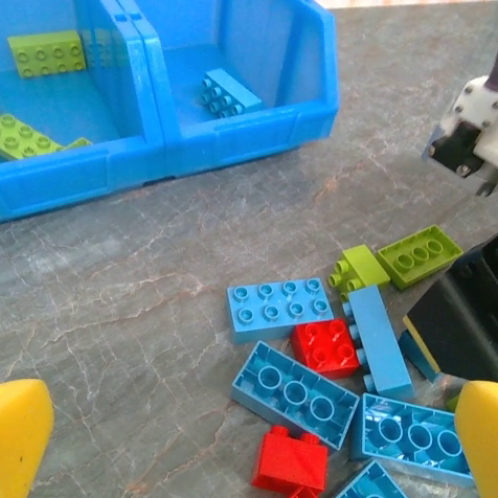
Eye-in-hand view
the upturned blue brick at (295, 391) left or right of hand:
right
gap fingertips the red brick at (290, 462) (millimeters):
124
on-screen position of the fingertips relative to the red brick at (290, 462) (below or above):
above
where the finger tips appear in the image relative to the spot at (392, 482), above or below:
above
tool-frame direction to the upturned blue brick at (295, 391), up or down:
down
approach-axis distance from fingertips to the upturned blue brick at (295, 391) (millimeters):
102
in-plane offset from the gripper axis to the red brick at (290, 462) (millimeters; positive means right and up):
18, -105
